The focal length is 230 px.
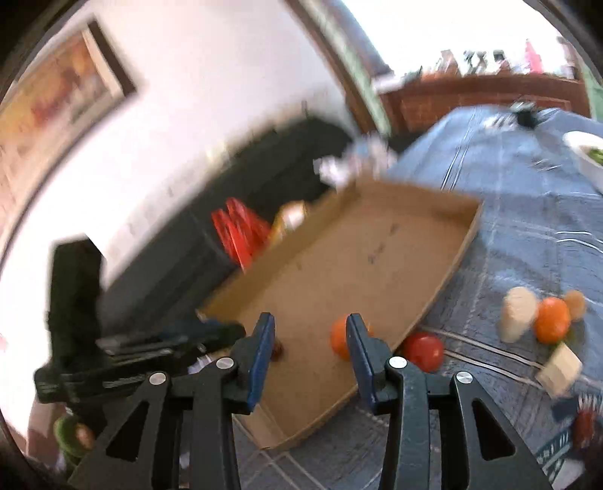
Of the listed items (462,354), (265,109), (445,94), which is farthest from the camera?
(265,109)

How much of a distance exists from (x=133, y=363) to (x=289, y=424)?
0.134 metres

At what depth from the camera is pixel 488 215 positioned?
209 mm

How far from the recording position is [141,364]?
91 millimetres

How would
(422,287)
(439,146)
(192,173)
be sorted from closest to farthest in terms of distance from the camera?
(422,287)
(439,146)
(192,173)

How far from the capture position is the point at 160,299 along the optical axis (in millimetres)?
917

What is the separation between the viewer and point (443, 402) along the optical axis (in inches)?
2.27

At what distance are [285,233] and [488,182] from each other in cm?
30.2

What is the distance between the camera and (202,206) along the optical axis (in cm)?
98.2

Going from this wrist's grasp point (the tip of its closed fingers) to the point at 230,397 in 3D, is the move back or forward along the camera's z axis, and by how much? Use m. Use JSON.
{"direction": "back", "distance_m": 0.064}

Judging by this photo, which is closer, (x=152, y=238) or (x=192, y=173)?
(x=152, y=238)

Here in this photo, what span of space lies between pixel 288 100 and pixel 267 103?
0.522 feet

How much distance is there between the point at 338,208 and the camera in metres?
0.343

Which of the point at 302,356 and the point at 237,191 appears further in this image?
the point at 237,191

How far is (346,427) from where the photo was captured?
0.465ft

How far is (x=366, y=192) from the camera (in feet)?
1.119

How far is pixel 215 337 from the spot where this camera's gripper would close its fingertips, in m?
0.070

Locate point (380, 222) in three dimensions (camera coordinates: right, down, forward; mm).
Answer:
(93, -47, 285)

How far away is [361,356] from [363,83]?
5.629 ft

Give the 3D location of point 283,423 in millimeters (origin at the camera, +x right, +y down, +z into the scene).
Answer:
(-21, 141, 162)

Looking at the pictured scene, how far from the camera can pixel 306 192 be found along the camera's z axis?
1142mm

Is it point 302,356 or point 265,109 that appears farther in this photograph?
point 265,109

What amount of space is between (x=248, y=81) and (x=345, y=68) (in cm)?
64.9

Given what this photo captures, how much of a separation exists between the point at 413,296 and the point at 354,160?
937 mm

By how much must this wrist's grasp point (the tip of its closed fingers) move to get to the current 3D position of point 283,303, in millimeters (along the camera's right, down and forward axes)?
(-30, 15, 138)

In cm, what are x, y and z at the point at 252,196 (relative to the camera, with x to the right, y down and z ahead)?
(-26.6, -29.9, 106.3)

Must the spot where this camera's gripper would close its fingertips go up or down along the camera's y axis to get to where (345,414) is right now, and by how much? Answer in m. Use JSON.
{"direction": "down", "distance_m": 0.084}
